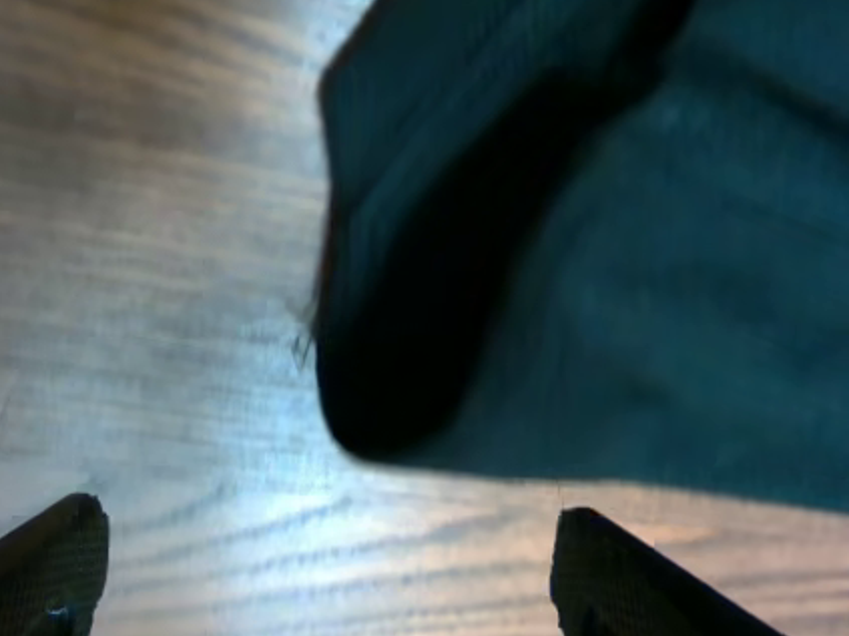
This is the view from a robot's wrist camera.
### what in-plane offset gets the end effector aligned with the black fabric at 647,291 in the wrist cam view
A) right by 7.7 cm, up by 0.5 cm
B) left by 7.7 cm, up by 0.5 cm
A) right by 7.7 cm, up by 0.5 cm

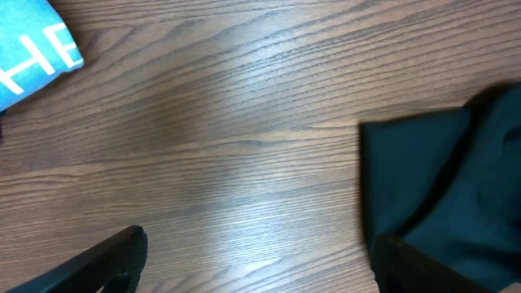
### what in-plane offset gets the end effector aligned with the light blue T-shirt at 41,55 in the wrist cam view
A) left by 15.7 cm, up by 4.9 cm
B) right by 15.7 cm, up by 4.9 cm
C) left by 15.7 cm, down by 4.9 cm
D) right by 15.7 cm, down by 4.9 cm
A) left by 15.7 cm, up by 4.9 cm

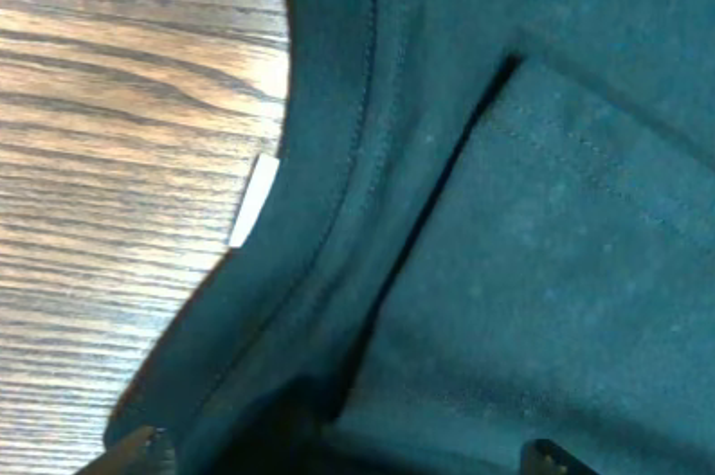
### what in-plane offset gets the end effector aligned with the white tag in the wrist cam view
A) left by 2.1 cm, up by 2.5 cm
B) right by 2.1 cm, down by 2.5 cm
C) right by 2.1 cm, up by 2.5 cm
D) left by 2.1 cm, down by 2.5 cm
A) left by 2.1 cm, up by 2.5 cm

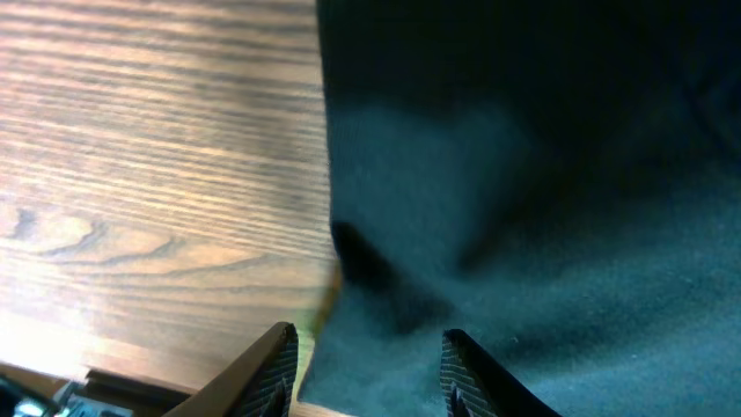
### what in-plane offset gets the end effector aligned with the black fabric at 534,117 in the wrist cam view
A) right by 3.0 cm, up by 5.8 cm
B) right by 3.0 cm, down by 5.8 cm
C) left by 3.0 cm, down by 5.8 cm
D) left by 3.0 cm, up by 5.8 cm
A) right by 3.0 cm, up by 5.8 cm

